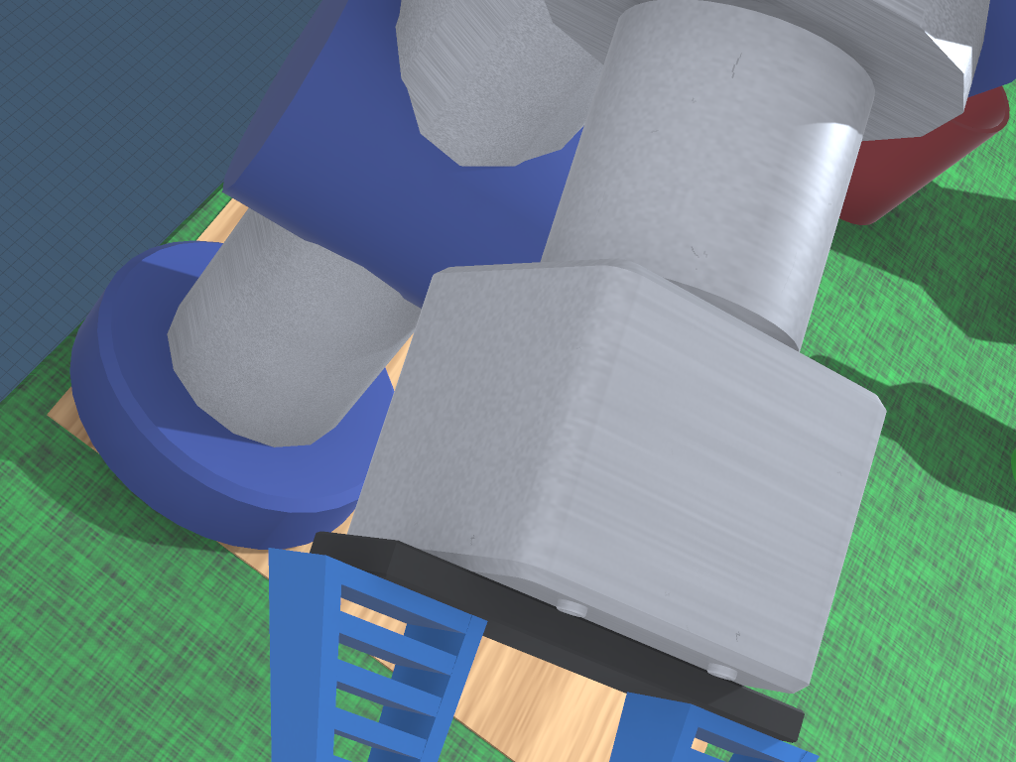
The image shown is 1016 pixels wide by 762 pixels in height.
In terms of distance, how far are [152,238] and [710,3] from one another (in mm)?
1994

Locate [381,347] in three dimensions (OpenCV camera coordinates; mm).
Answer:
(-48, -13, 876)

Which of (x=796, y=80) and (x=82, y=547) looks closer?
(x=796, y=80)

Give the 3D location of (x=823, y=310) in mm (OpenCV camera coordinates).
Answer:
(169, -38, 1240)

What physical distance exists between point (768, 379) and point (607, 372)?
0.034m

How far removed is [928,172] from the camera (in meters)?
1.271

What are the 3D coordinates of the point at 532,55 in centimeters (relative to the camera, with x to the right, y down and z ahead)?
(0.8, -10.8, 76.0)

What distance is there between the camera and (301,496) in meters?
0.901

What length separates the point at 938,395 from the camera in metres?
1.250

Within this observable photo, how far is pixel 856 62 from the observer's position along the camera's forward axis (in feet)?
1.298

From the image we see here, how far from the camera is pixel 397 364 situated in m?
1.030

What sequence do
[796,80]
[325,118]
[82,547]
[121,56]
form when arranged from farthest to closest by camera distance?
1. [121,56]
2. [82,547]
3. [325,118]
4. [796,80]

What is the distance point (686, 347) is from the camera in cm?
36.8

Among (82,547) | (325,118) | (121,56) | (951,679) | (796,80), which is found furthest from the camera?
(121,56)

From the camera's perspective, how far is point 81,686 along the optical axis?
2.746 feet

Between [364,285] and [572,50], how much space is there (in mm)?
134

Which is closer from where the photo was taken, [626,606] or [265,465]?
[626,606]

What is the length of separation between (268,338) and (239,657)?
0.123 m

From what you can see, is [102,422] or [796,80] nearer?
[796,80]

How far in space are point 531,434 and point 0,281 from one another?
74.90 inches

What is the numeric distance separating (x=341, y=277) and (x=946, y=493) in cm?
47.0

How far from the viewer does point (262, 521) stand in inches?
35.41

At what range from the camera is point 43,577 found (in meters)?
0.857
